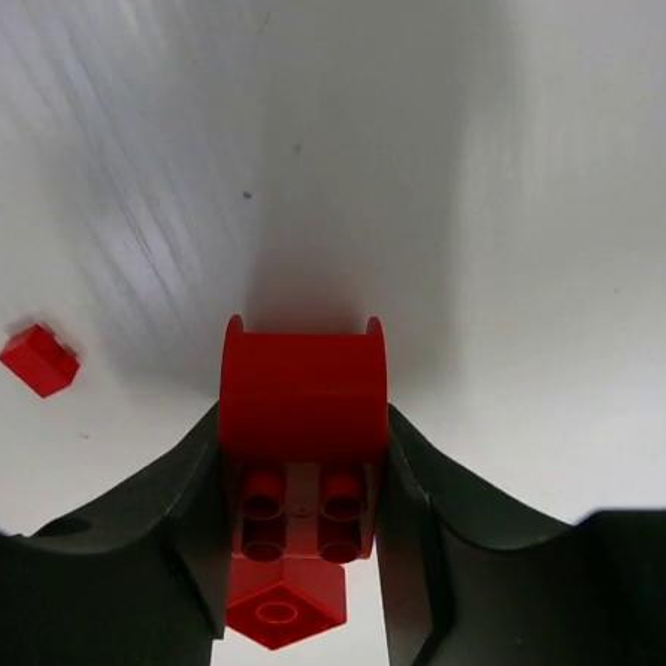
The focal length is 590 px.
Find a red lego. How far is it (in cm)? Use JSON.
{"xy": [42, 363], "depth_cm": 14.1}
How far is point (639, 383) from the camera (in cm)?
15.3
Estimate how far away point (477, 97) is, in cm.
11.0
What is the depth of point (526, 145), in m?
0.115
